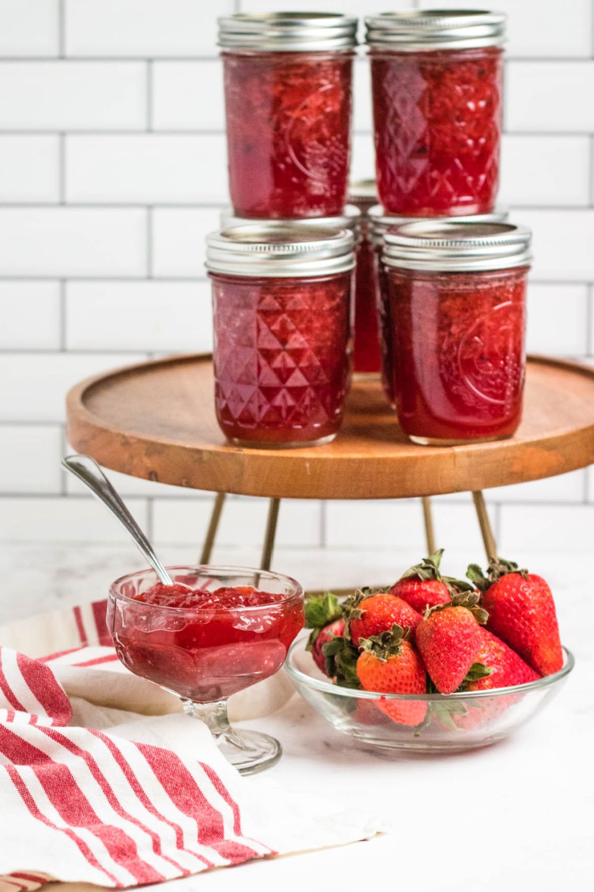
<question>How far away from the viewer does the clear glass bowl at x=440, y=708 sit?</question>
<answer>~83.7 centimeters</answer>
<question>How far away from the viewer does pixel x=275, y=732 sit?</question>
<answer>~90.6 centimeters</answer>
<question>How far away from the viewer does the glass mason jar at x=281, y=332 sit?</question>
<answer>~88.2 centimeters</answer>
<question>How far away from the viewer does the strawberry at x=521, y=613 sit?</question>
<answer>~86.0 centimeters</answer>
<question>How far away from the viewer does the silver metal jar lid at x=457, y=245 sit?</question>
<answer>~88.1 centimeters</answer>
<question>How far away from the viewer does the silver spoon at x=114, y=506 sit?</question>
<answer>~89.8 centimeters</answer>
